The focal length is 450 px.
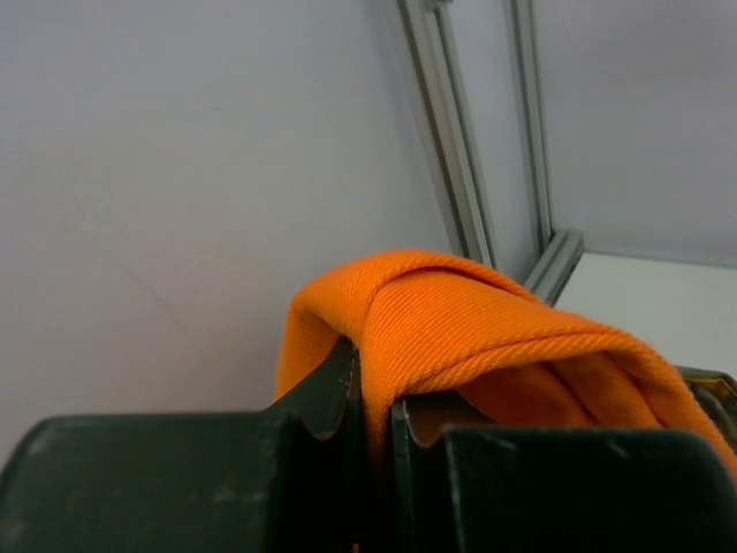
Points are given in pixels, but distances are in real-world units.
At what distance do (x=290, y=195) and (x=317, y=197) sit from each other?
0.03 m

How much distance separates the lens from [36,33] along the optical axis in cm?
21.2

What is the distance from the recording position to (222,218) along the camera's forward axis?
0.30 m

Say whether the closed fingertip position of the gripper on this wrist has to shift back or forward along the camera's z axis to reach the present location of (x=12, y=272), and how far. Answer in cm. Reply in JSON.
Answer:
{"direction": "forward", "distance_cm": 7.0}

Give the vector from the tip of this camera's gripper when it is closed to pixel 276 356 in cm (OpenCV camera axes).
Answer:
(-7.8, 4.3, 20.4)

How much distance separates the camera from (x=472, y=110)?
0.54m

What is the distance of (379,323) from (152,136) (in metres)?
0.23

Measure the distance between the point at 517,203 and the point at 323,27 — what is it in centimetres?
45.2

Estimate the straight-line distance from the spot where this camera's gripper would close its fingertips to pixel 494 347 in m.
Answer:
0.07

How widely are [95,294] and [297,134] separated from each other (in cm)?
17.6

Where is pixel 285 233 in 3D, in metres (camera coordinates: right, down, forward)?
(-0.068, -0.033, 0.342)

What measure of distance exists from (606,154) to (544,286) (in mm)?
211

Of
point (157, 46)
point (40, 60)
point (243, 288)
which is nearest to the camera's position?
point (40, 60)

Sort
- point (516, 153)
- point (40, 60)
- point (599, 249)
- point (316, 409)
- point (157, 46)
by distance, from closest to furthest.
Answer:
point (316, 409), point (40, 60), point (157, 46), point (516, 153), point (599, 249)

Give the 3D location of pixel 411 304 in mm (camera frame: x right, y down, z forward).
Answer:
(8, 6, 101)

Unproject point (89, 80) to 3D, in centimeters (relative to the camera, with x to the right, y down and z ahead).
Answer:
(-14.8, -10.2, 23.1)

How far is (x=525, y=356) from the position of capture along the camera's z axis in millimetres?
88

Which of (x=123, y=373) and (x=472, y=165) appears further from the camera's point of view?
(x=472, y=165)

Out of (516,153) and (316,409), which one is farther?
(516,153)

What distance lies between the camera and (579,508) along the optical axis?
29mm

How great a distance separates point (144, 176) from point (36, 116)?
0.06 meters

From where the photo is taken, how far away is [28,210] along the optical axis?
0.22 m

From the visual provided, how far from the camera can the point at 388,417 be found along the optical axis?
0.255 feet

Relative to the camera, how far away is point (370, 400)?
0.09 m

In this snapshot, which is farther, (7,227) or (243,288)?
(243,288)

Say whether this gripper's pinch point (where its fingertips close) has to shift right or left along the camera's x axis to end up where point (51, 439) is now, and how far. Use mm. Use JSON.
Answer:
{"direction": "left", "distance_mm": 25}

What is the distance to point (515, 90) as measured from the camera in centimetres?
62.8
